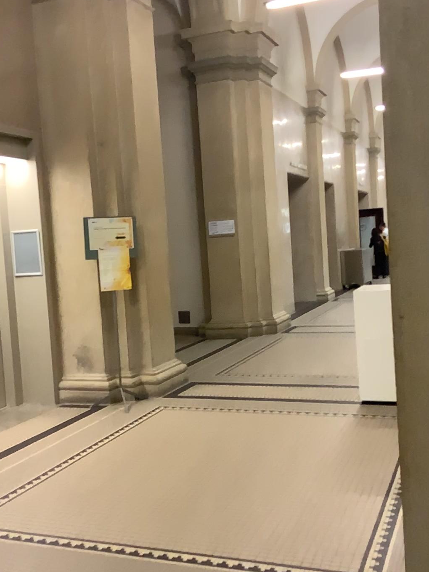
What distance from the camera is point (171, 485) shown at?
421cm

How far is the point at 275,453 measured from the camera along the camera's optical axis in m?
4.66

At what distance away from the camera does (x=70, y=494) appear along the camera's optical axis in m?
4.14

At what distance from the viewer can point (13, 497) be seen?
413cm

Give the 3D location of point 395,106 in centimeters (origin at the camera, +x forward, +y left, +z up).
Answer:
(175, -48, 47)

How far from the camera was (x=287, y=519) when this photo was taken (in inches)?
141

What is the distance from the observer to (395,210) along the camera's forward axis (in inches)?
70.3

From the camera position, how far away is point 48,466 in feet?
15.3

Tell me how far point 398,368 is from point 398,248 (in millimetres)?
339

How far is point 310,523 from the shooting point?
3530 mm

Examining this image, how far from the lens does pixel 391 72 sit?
173cm

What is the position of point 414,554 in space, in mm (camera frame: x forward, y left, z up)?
(1843, -547, -736)

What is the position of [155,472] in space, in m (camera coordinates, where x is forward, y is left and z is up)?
(4.45, 0.39, -1.23)
